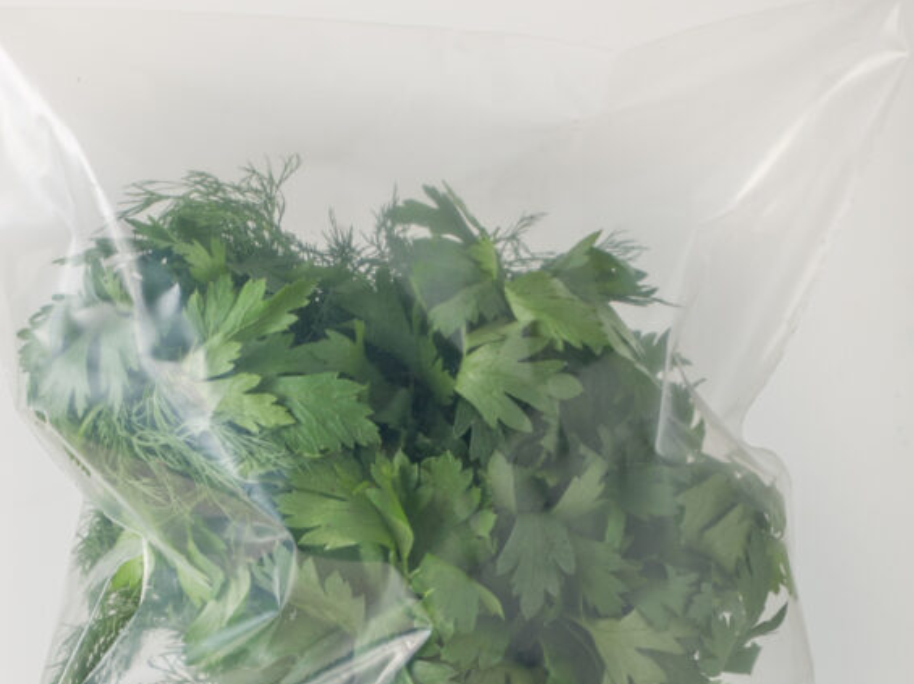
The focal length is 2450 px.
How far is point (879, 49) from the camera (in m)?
0.752
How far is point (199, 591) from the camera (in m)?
0.715
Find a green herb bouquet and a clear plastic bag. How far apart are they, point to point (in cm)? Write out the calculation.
Green herb bouquet: at (398, 500), depth ≈ 68.9 cm
Clear plastic bag: at (410, 487), depth ≈ 69.3 cm
Gap in the image plane ≈ 0.5 cm
Depth gap = 69.3 - 68.9 = 0.4 cm
Straight-line distance = √(gap in the image plane² + depth gap²) = √(0.5² + 0.4²) = 0.6 cm
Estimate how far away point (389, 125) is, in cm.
74.2
